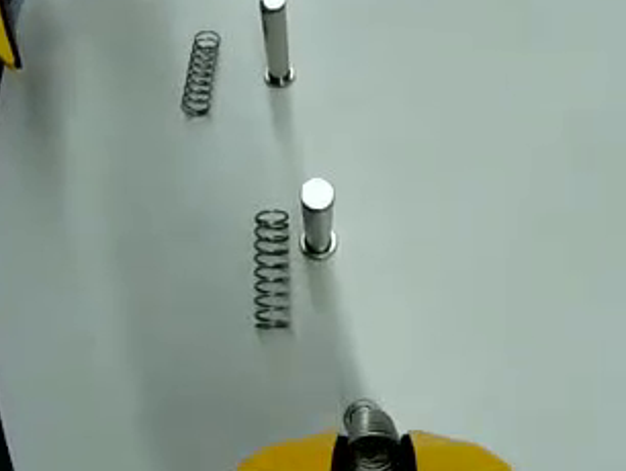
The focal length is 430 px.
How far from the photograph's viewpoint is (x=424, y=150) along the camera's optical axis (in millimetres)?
213

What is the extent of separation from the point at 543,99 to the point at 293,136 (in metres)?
0.150

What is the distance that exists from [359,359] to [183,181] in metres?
0.120

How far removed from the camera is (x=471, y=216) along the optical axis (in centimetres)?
20.1

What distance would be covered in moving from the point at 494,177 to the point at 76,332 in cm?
22.5

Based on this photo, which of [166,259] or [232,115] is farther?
[232,115]

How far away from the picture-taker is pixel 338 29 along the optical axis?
239mm

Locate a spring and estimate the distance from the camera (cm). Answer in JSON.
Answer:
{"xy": [371, 453], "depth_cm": 11.1}

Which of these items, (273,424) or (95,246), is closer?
(273,424)

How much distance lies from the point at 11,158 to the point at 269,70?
17.0 centimetres

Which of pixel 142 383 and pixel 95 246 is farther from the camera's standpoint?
pixel 95 246

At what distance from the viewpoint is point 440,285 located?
19.1 centimetres

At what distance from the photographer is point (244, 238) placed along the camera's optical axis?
200 mm

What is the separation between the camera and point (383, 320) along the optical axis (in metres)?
0.187

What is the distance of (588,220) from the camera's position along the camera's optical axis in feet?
0.654

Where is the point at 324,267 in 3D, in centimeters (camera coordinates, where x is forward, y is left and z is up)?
(19.5, -0.5, -1.4)

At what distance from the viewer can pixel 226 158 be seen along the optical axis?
0.213 meters

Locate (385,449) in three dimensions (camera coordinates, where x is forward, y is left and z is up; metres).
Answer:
(0.111, -0.019, -0.061)
